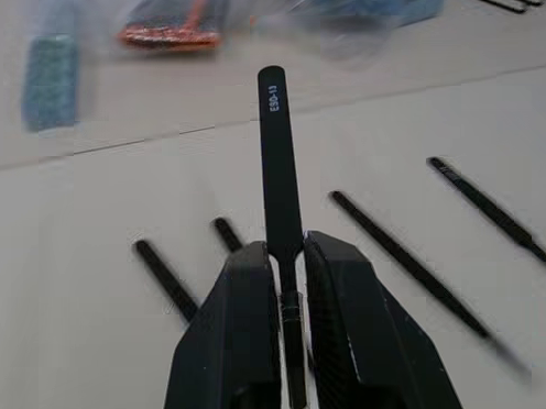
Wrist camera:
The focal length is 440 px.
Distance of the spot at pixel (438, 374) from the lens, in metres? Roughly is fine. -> 0.06 m
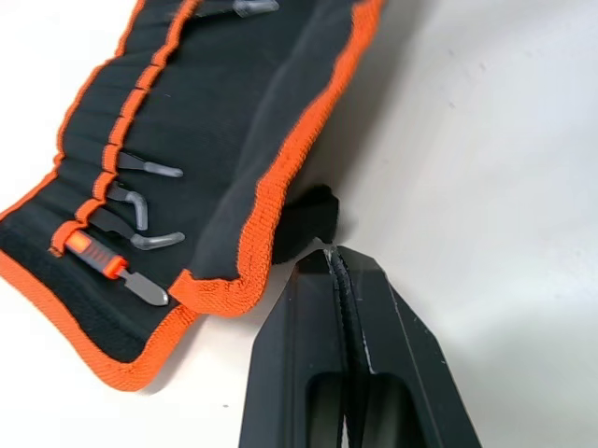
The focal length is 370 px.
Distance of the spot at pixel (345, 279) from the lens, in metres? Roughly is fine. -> 0.08 m
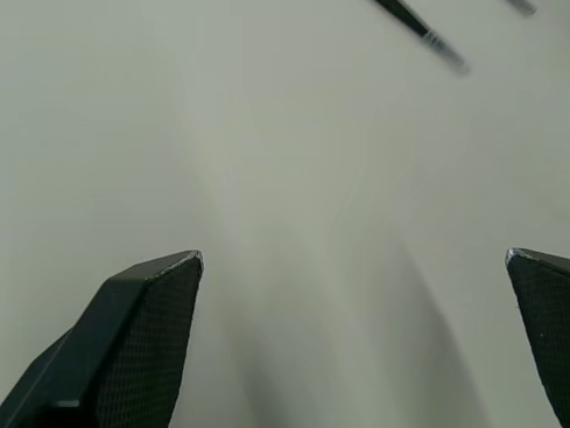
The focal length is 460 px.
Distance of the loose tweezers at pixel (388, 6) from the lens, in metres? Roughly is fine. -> 0.20 m
